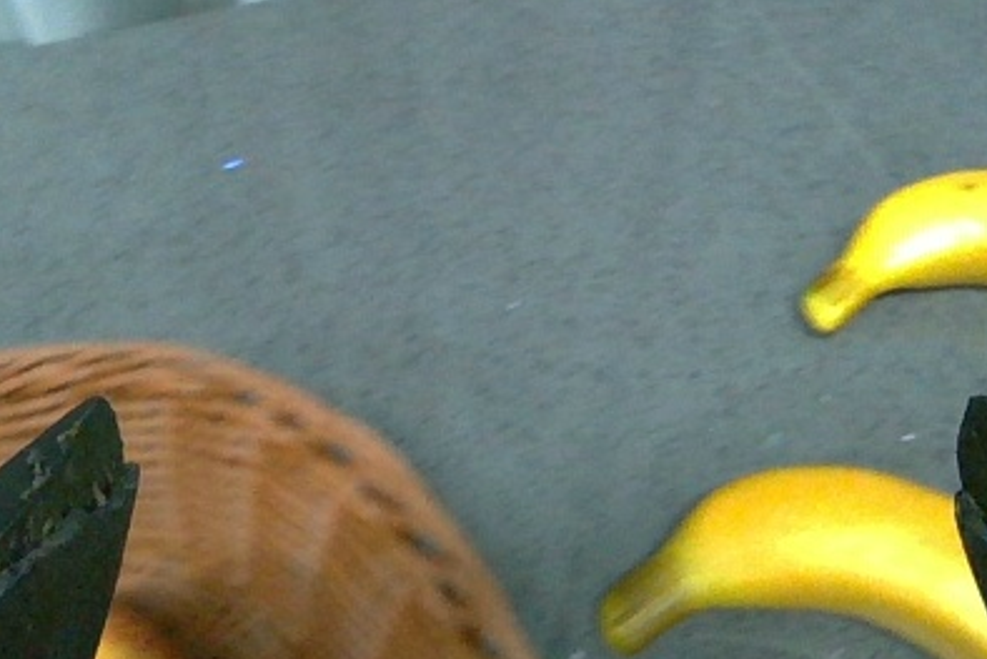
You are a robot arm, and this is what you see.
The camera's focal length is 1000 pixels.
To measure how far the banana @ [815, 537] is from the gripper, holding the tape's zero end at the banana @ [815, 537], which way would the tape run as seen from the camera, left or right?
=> left
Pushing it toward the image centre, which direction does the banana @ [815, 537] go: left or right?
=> left
